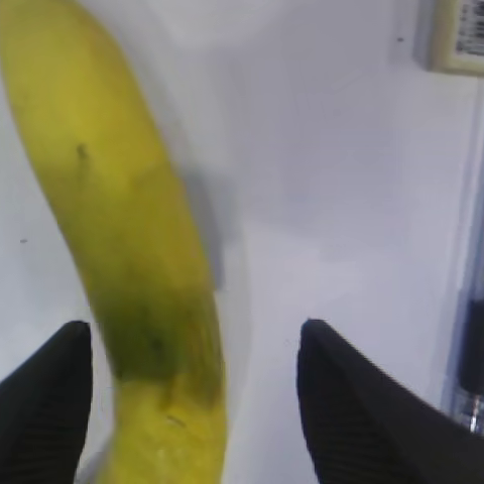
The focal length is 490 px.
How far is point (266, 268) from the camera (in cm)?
15.9
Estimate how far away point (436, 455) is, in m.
0.067
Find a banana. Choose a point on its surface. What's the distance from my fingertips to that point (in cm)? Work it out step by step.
Where the fingertips would meet: at (196, 355), depth ≈ 12.0 cm
Banana: at (113, 191), depth ≈ 11.4 cm
Ahead = object depth - fingertip depth = 11.4 - 12.0 = -0.6 cm
Right of the fingertips ≈ -1.9 cm
Down from the fingertips ≈ -4.0 cm
Distance = √(ahead² + right² + down²) = √((-0.6)² + (-1.9)² + (-4.0)²) = 4.5 cm
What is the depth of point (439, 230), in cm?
16.1
